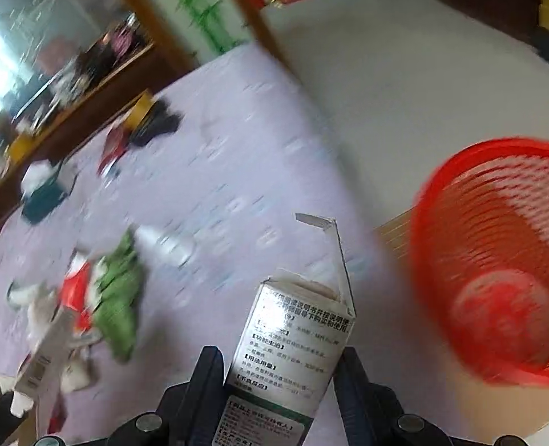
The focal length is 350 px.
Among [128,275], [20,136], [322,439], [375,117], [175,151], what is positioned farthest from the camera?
[375,117]

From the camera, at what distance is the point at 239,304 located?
1.005ft

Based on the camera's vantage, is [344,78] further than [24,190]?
Yes

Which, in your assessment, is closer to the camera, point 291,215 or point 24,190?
point 291,215

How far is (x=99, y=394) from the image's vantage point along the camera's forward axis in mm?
315

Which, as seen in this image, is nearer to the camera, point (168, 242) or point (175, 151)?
point (168, 242)

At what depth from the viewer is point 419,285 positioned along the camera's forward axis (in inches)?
8.58

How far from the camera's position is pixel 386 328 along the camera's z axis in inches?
9.14

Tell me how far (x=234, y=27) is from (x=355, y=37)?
1562 millimetres

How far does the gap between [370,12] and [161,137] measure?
2608 millimetres

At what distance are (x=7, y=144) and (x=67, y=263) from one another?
2.849 ft

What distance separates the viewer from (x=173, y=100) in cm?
69.1

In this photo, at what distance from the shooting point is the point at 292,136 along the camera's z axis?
1.383 ft

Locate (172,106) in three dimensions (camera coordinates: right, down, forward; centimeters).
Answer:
(-20.9, -24.4, 67.5)

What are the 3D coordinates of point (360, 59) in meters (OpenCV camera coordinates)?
(0.528, -1.036, 1.986)

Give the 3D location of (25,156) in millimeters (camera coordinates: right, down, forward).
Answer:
(-788, -238, 904)

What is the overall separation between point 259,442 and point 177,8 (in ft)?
3.75

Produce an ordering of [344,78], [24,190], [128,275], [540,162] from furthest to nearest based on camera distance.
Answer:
1. [344,78]
2. [24,190]
3. [128,275]
4. [540,162]

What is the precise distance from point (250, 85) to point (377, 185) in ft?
2.90

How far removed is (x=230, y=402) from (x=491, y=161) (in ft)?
0.92

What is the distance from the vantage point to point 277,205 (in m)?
0.36

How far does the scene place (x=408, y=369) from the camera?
8.14 inches

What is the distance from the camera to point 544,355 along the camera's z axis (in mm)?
266
